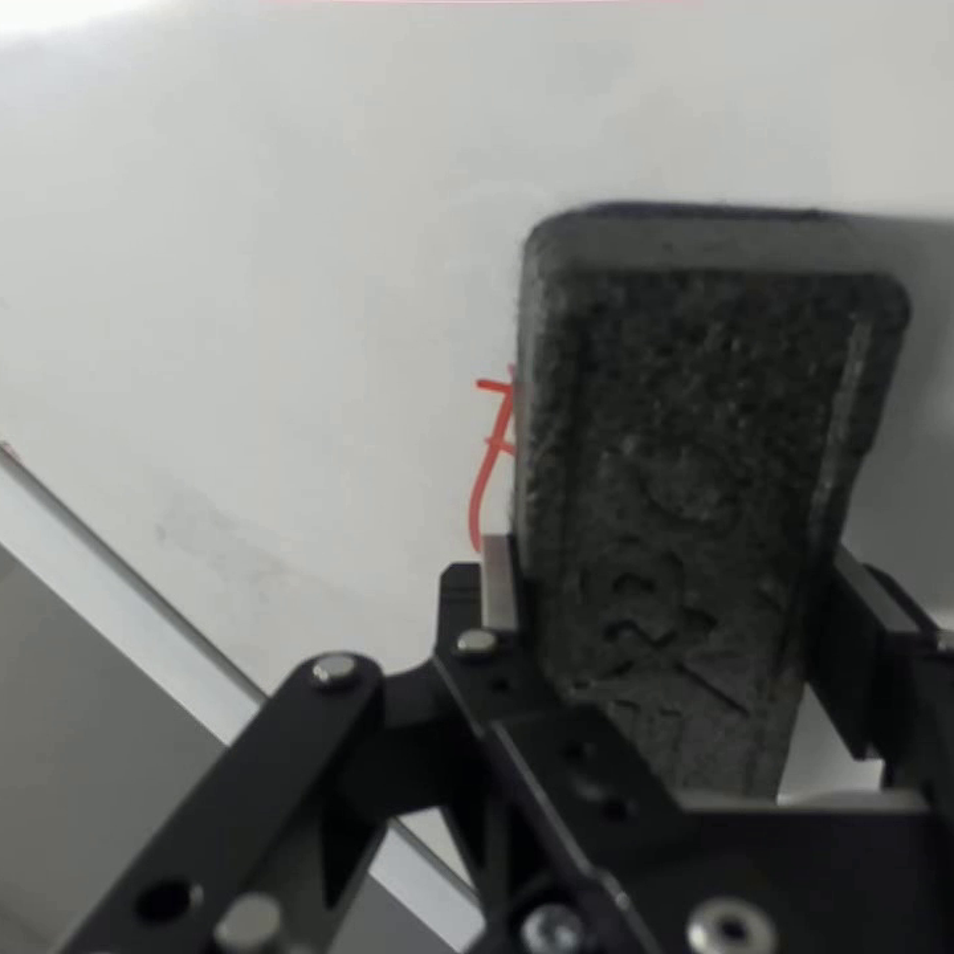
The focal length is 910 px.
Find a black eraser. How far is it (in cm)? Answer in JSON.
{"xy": [705, 398], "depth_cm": 12.9}
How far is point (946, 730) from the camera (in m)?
0.098
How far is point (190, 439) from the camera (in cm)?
20.0
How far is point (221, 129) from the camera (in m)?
0.158
